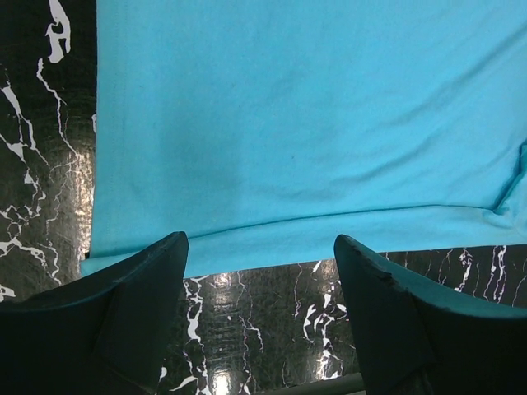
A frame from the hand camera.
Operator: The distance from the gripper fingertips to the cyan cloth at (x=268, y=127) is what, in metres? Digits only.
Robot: 0.128
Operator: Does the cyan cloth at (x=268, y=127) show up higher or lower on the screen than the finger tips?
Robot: higher
